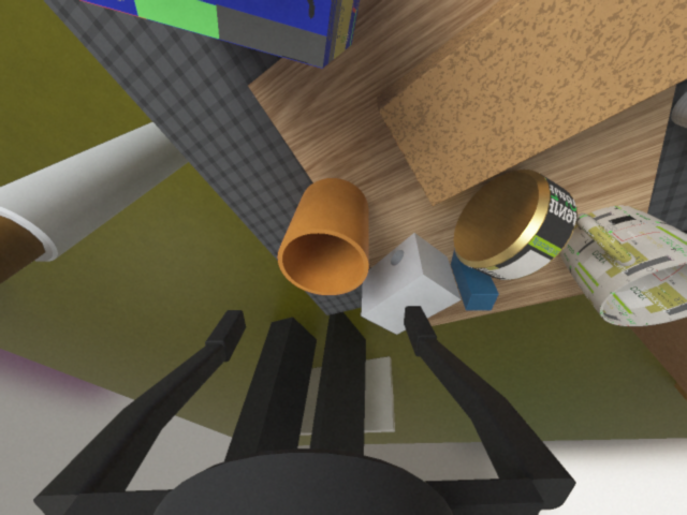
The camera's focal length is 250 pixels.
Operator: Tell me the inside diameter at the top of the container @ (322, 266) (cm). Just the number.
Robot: 6.5
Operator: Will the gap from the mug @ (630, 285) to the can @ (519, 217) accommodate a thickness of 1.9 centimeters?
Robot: yep
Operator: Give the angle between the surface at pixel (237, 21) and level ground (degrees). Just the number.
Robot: 0
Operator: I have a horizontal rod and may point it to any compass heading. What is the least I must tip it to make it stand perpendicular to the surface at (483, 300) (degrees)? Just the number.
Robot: 89
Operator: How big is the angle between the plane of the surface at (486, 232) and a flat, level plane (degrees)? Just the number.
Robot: 90
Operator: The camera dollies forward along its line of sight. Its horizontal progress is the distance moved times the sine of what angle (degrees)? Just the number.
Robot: 43
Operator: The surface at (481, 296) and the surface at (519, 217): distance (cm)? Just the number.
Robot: 8.5
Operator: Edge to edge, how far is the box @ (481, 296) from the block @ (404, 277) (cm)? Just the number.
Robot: 0.5
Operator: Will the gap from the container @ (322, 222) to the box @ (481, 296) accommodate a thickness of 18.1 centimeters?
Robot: nope
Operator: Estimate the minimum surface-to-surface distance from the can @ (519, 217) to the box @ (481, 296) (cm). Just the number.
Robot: 1.5
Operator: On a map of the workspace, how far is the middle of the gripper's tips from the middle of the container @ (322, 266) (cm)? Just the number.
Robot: 1.4
